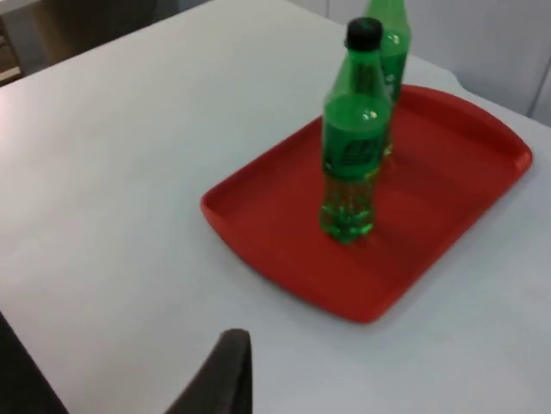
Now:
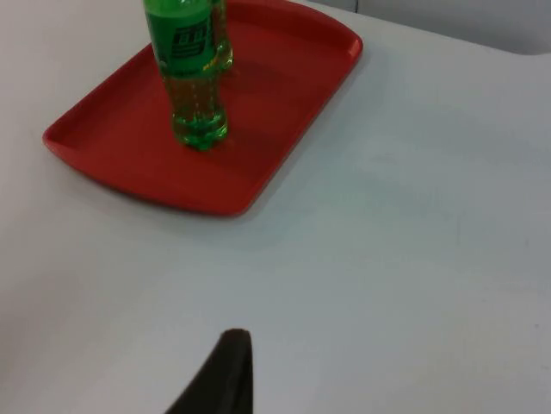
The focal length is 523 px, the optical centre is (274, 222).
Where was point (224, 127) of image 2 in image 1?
[369, 224]
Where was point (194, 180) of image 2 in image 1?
[331, 275]
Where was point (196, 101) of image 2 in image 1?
[350, 200]
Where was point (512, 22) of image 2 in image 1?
out of view
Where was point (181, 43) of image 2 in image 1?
[350, 152]
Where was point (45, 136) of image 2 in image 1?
[202, 200]
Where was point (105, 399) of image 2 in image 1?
out of view
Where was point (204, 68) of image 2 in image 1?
[366, 176]
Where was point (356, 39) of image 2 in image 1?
[526, 151]
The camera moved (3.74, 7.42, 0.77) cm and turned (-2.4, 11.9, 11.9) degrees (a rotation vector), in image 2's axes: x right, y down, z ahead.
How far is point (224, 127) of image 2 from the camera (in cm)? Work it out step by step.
Match in image 1: (369, 224)
Lens distortion: small
Without the rotation = (369, 224) rotated by (2.4, -11.9, -11.9) degrees = (256, 194)
Disparity in y = 194 - 127 = 67 px
Pixels from centre = 194 - 222 = -28 px
Depth = (focal length * move down - pixels from centre * move ahead) / disparity = (523 * 7.42 - (-28) * 0.77) / 67 = (3880.66 - (-21.56)) / 67 = 3902.22 / 67 = 58.2 cm
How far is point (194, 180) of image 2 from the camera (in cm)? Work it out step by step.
Match in image 1: (331, 275)
Lens distortion: small
Without the rotation = (331, 275) rotated by (2.4, -11.9, -11.9) degrees = (230, 251)
Disparity in y = 251 - 180 = 71 px
Pixels from centre = 251 - 222 = 29 px
Depth = (focal length * move down - pixels from centre * move ahead) / disparity = (523 * 7.42 - 29 * 0.77) / 71 = (3880.66 - 22.33) / 71 = 3858.33 / 71 = 54.3 cm
